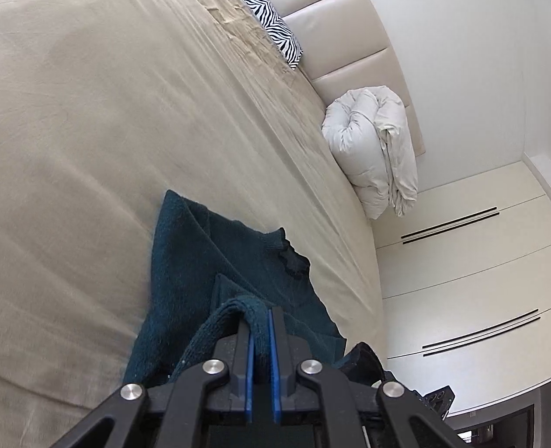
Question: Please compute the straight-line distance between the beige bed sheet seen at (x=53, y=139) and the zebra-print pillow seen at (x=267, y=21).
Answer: 1.283 m

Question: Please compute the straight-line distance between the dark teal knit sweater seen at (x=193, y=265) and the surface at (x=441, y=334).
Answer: 1.951 m

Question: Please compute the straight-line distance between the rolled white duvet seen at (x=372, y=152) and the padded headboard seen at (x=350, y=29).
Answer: 0.794 m

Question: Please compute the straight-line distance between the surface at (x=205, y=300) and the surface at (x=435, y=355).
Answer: 1.903 m

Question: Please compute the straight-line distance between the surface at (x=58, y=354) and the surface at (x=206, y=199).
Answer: 0.226 m

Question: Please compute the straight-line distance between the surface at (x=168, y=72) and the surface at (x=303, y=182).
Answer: 0.442 m

